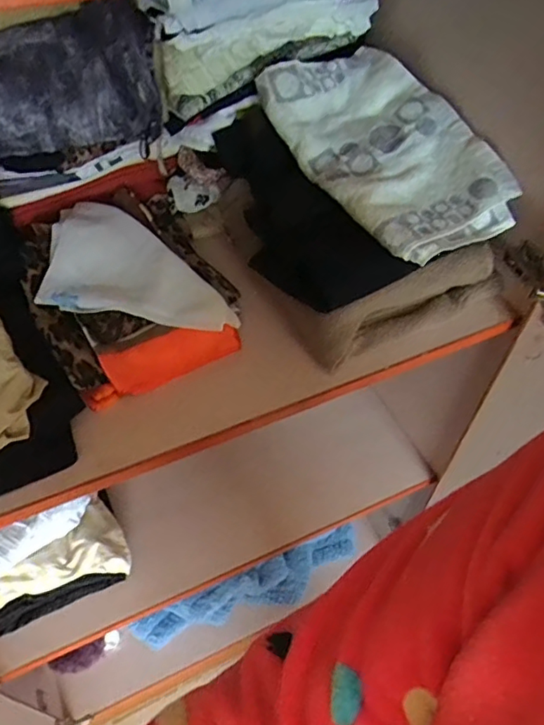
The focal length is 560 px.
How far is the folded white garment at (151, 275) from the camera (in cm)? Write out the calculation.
Opposite edges: (36, 293), (241, 324)
True size ≈ 25.7 cm
Apparent size = sqrt((241 - 36)^2 + (324 - 293)^2) = 207 px
Distance = focal length * true size / apparent size = 560 * 25.7 / 207 = 69.5 cm
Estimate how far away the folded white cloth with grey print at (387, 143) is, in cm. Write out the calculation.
Opposite edges: (289, 60), (487, 239)
True size ≈ 33.0 cm
Apparent size = sqrt((487 - 289)^2 + (239 - 60)^2) = 267 px
Distance = focal length * true size / apparent size = 560 * 33.0 / 267 = 69.2 cm
